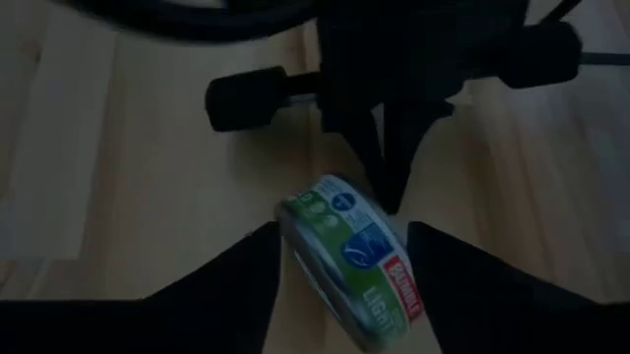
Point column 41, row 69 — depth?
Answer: 21.3 centimeters.
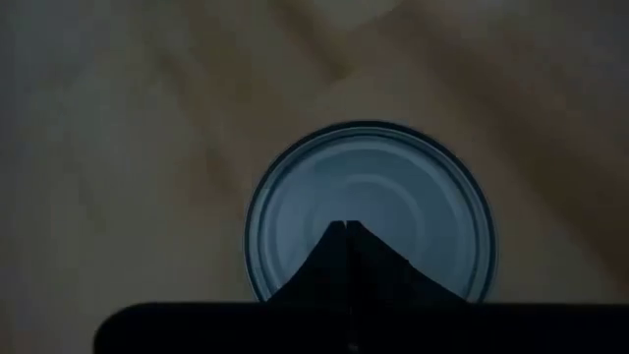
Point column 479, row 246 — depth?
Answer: 12.9 centimeters.
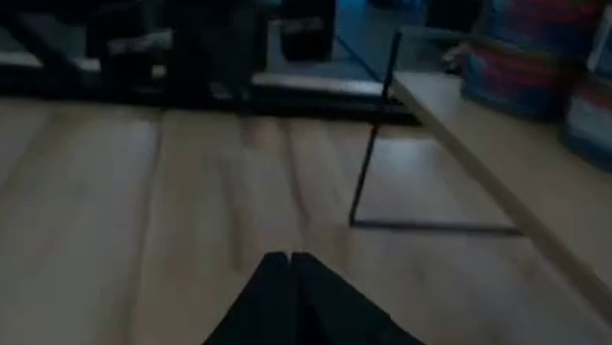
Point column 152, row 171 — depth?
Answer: 51.2 centimeters.
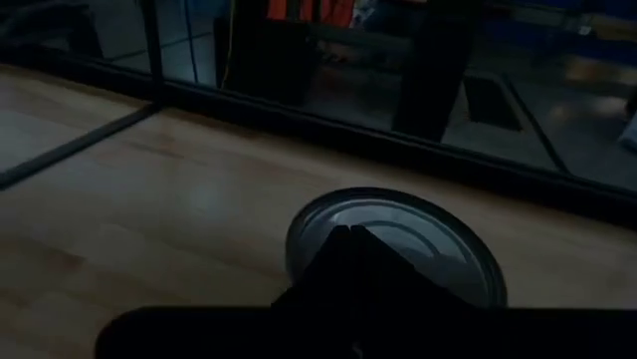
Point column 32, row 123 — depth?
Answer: 23.2 centimeters.
